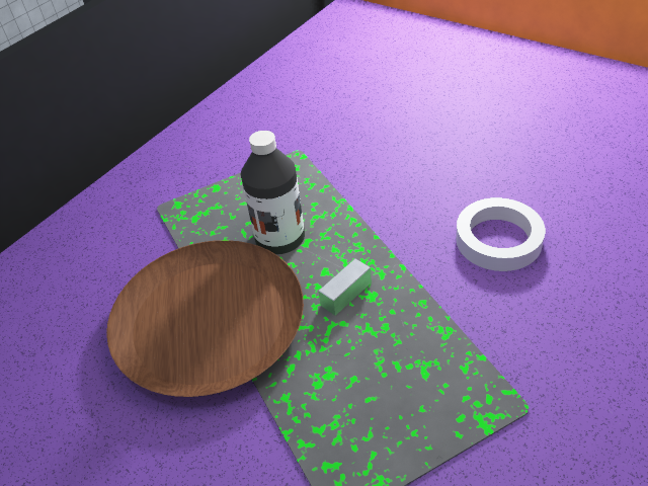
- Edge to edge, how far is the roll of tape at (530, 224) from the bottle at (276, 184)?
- 19.8 cm
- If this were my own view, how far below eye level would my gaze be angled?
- 45°
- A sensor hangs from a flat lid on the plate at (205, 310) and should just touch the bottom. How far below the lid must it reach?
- 1.7 cm
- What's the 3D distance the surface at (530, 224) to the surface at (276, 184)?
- 32.5 cm
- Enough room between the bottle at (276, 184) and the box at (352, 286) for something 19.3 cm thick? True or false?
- false
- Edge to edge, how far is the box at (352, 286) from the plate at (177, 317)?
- 1.9 cm
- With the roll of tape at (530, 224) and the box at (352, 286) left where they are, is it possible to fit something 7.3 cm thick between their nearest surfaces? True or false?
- true
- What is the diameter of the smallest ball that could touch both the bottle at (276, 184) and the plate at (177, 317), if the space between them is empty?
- 1.0 cm
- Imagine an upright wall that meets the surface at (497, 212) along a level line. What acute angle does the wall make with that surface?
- 1°
